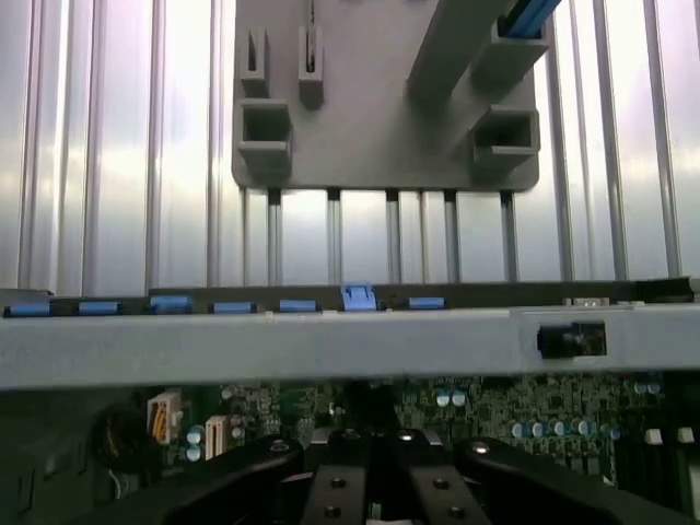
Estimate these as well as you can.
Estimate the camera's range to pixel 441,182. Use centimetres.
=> It's roughly 29.2 cm from the lens.
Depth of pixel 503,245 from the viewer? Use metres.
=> The camera is 0.294 m from pixel 503,245.
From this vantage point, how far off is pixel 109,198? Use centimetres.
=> Pixel 109,198 sits about 27.9 cm away.
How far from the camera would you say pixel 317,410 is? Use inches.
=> Estimated at 10.1 in.
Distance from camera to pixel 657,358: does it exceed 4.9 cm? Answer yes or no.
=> yes
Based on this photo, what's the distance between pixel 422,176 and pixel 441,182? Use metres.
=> About 0.013 m.
